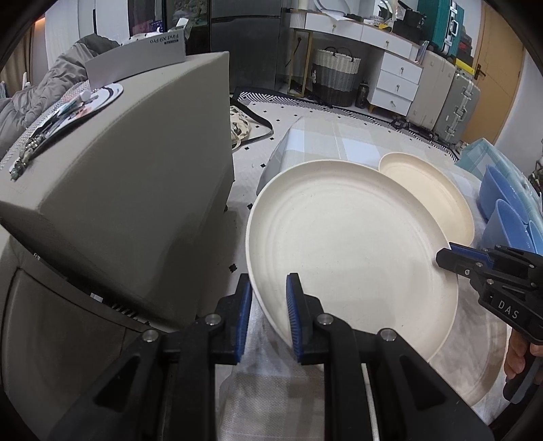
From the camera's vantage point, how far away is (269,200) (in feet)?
0.540

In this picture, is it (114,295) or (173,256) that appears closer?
(114,295)

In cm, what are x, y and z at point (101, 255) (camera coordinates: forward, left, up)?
(12.5, 13.4, -2.5)

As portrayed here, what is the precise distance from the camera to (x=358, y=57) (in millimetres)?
1030

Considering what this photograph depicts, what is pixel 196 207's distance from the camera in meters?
0.336

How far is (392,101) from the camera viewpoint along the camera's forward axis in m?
1.198

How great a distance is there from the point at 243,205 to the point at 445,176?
0.595 metres

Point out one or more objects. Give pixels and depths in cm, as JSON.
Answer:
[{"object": "white plate", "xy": [350, 237], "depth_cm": 17.3}]

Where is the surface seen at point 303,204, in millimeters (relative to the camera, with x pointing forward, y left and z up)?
(183, -30, 19)

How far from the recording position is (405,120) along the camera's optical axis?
4.227 ft

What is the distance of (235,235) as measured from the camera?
62.9cm

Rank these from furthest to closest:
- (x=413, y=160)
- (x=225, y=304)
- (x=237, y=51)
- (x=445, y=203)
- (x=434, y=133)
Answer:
(x=434, y=133), (x=237, y=51), (x=413, y=160), (x=445, y=203), (x=225, y=304)

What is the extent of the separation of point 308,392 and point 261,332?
6.8 centimetres

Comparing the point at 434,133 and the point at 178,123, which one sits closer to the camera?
the point at 178,123

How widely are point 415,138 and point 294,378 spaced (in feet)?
5.706

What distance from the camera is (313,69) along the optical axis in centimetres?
127.8

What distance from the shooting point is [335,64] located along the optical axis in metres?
1.089

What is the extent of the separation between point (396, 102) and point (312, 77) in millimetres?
700
